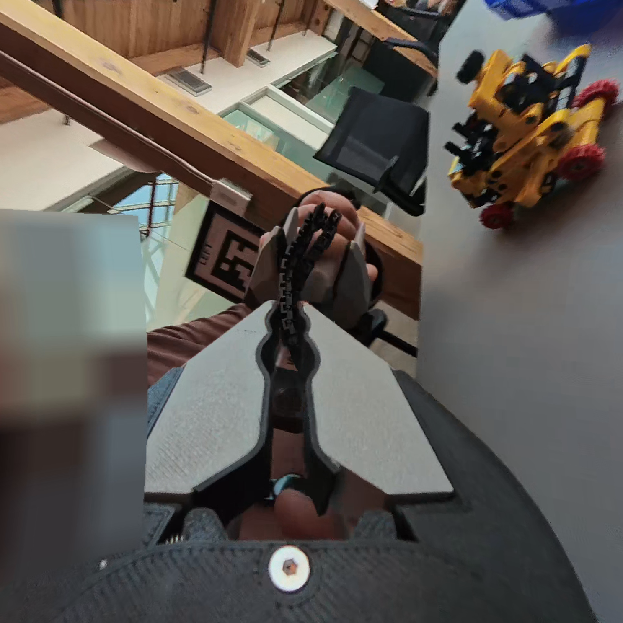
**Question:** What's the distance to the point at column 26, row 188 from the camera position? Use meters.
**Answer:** 2.273 meters, roughly.

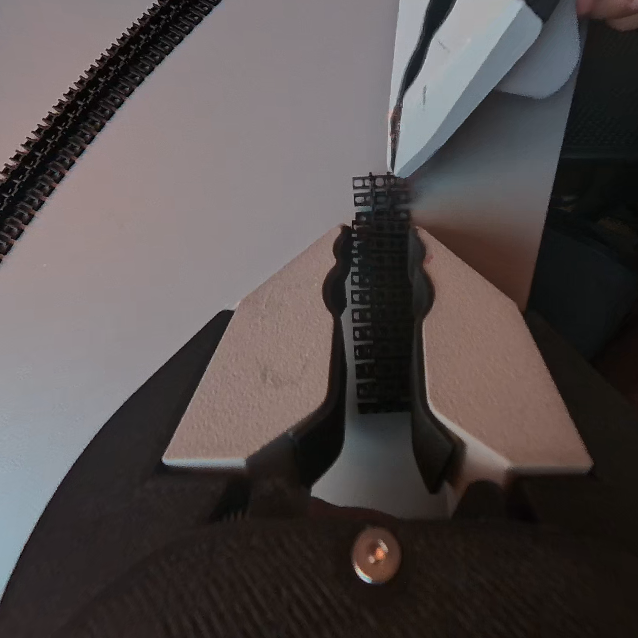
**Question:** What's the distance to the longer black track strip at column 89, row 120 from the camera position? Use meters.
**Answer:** 0.173 meters, roughly.

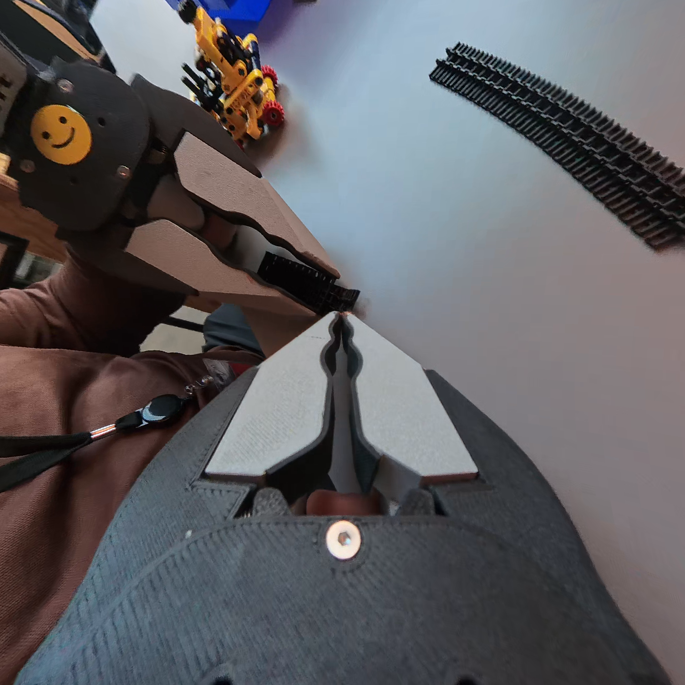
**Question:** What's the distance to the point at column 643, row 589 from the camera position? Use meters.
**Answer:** 0.086 meters, roughly.

